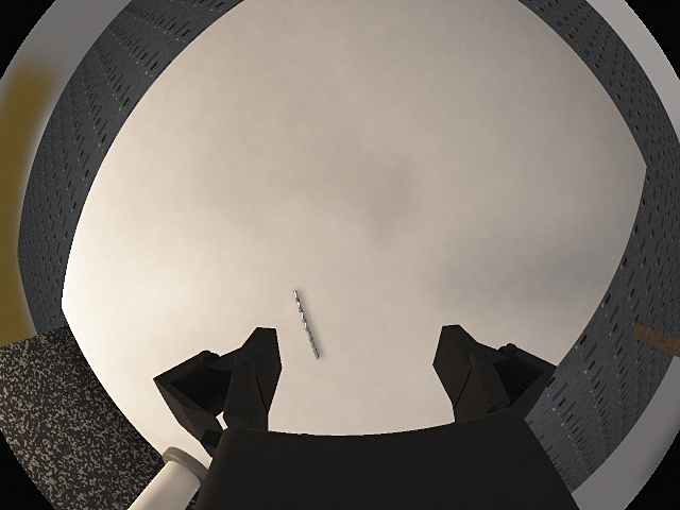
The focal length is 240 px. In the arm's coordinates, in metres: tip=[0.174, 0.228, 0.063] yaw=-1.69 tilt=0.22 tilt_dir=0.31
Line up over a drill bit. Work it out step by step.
Drill bit: pixel (307, 328)
Going straight down, the gripper lands at: (360, 305)
Error right in the picture: about -0.040 m
Error up in the picture: about -0.020 m
Picture right, in the arm's axes = (cos(yaw), sin(yaw)) = (cos(-1.69), sin(-1.69)) = (-0.119, -0.993)
Picture up, in the arm's axes = (-sin(yaw), cos(yaw)) = (0.993, -0.119)
Move = error right * picture right + error up * picture up = -0.040 * (-0.119, -0.993) + (-0.020) * (0.993, -0.119) = (-0.015, 0.042) m
Target = tip + move = (0.174, 0.228) + (-0.015, 0.042) = (0.159, 0.270) m
Length of the move = sqrt((-0.015)^2 + 0.042^2) = 0.045 m
Lined up before moving (within 0.02 m)? 0.045 >= 0.02, so no
